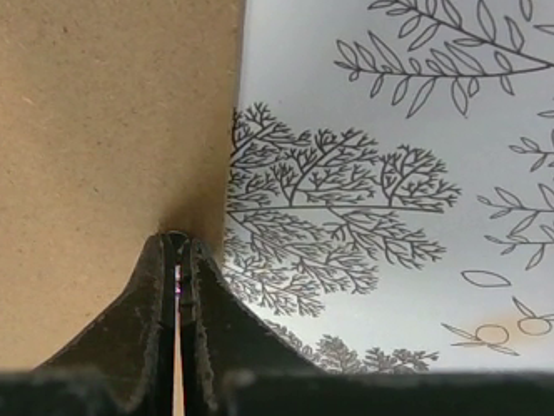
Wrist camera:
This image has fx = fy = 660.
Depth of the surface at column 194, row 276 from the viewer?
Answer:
Close to 4.6 in.
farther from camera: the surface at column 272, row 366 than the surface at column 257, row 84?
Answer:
No.
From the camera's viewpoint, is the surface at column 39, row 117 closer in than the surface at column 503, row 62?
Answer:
No.
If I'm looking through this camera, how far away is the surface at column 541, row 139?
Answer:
The surface at column 541, row 139 sits about 4.6 in away.
